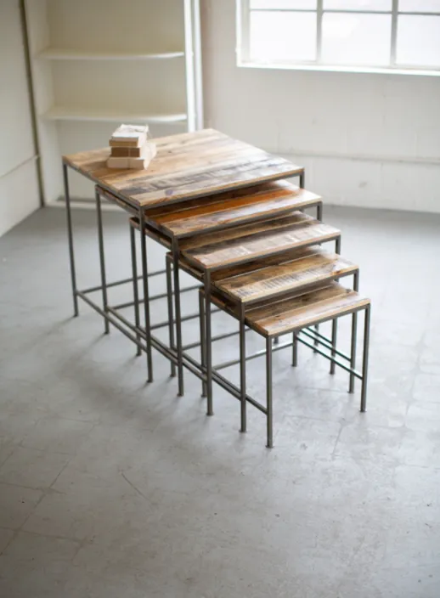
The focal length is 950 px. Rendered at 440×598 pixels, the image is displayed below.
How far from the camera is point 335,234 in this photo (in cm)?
442

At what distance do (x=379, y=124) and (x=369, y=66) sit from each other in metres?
0.40

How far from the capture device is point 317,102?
6.59 meters

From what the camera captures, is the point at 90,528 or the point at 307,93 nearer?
the point at 90,528

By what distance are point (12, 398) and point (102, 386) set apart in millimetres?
437

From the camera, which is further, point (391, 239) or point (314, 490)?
point (391, 239)

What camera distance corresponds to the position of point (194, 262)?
13.7 feet

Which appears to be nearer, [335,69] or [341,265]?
[341,265]

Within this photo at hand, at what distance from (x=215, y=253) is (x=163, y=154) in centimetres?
94

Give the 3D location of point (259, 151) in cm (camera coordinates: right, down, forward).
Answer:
(21, -77, 492)

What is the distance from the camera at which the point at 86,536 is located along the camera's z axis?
12.0ft

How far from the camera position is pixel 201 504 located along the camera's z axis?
3832 millimetres

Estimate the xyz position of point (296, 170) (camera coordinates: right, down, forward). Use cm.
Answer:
(37, -63, 465)

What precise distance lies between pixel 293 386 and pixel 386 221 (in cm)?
229

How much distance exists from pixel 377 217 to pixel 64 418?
121 inches

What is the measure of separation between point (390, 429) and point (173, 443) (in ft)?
3.22

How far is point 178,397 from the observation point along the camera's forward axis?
4.58m

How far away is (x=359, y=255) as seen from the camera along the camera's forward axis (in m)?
6.00

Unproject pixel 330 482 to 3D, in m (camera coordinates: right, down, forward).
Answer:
(0.46, 0.76, 3.94)

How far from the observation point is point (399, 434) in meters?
4.24

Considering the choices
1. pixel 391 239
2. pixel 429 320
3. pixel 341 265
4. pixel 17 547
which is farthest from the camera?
pixel 391 239

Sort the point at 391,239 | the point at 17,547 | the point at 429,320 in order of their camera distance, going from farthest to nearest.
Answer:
the point at 391,239 > the point at 429,320 > the point at 17,547

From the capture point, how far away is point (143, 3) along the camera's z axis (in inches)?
250
